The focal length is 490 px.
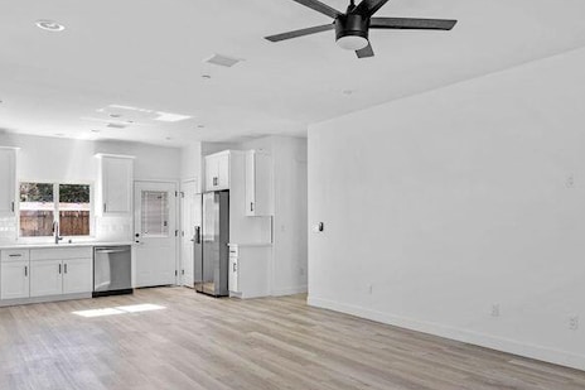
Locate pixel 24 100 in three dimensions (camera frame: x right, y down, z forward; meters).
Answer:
(-3.28, -1.16, 6.25)

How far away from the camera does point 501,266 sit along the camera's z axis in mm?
4791

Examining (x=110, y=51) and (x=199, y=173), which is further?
(x=199, y=173)

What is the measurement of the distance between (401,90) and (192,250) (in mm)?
5420

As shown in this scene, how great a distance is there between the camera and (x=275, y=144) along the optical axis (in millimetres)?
8540

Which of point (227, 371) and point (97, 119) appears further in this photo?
point (97, 119)

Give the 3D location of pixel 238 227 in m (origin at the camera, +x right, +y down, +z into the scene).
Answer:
(-0.91, 0.57, 8.42)

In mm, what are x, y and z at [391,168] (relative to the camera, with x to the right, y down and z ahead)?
(1264, -334, 6135)

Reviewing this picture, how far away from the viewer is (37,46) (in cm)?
434

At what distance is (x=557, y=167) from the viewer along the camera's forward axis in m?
4.36

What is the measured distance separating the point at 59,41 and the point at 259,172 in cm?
448

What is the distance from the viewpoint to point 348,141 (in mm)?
6850

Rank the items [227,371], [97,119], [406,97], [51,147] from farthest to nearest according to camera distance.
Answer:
[51,147], [97,119], [406,97], [227,371]

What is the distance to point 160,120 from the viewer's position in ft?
24.1

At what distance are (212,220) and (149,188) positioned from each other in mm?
1861

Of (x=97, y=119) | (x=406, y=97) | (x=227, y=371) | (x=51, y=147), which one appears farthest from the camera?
(x=51, y=147)

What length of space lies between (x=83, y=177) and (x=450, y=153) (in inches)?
261

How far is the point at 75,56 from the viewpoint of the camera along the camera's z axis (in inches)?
180

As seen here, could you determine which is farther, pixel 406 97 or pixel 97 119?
pixel 97 119

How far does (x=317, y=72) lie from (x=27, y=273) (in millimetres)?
5845

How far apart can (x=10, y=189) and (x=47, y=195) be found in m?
0.74

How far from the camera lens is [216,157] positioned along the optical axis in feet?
28.9

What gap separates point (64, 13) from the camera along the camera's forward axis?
12.0ft
